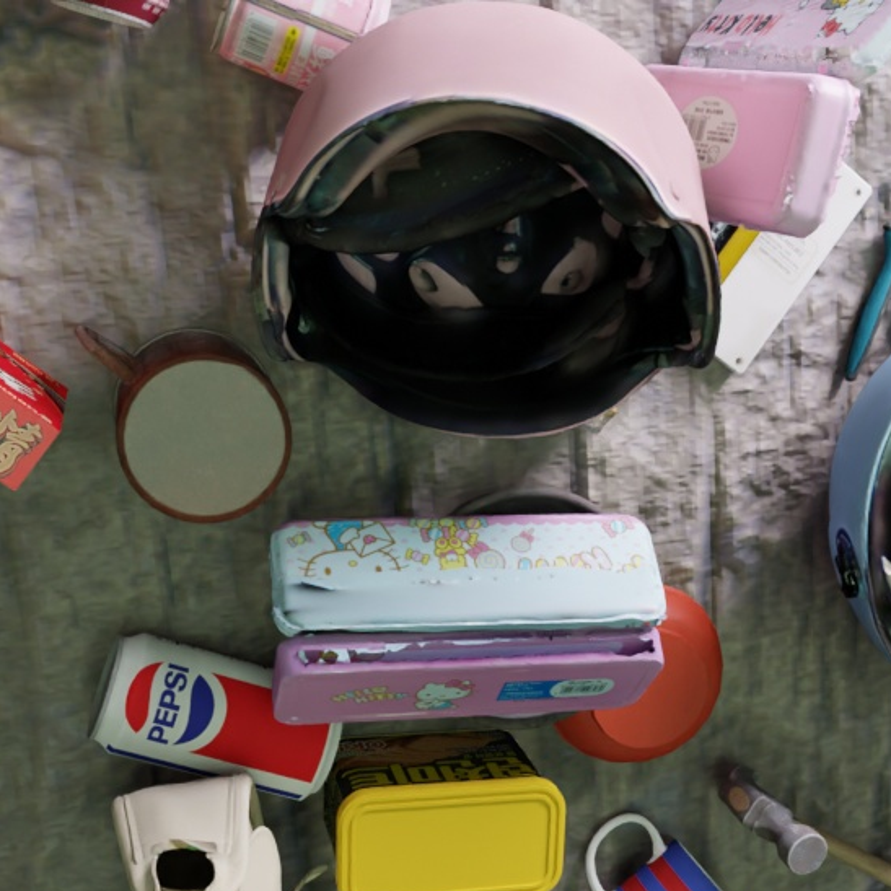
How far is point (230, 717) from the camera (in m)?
0.82
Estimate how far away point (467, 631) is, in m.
0.78
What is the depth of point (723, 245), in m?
0.83
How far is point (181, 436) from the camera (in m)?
0.74
